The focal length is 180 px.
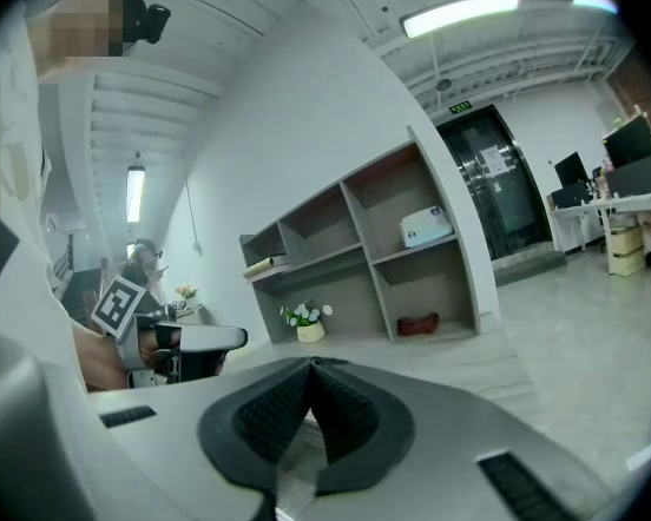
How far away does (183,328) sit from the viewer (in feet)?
0.50

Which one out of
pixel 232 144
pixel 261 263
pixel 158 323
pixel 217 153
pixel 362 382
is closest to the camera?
pixel 362 382

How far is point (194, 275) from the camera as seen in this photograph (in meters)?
1.74

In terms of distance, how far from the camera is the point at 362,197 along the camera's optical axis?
648 mm

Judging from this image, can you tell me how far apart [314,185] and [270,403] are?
811 millimetres

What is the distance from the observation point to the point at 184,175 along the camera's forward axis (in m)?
1.62

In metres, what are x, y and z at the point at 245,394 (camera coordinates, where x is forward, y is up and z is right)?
(0.057, -0.054, -0.031)

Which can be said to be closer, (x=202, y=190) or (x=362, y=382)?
(x=362, y=382)

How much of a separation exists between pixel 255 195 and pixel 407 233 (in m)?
0.88

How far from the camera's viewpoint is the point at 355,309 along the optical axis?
0.73 meters

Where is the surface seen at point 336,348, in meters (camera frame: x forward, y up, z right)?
(0.630, -0.333, 0.046)

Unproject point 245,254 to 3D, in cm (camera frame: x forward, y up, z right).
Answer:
(88.4, 3.7, -42.0)

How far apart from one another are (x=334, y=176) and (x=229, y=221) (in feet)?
2.86

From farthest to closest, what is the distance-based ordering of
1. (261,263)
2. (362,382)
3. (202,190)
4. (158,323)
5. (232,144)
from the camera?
(202,190) → (232,144) → (261,263) → (158,323) → (362,382)

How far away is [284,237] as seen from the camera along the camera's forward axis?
2.345ft

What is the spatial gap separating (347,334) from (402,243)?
0.44m

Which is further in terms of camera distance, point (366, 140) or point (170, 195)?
point (170, 195)

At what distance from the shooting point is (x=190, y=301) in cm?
148.9

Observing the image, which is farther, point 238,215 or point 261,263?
point 238,215

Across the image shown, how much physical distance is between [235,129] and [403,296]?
1490 millimetres

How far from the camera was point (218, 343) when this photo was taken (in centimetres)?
16.8

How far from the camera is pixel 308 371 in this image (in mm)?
94

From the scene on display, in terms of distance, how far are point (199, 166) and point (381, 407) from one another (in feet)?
6.78
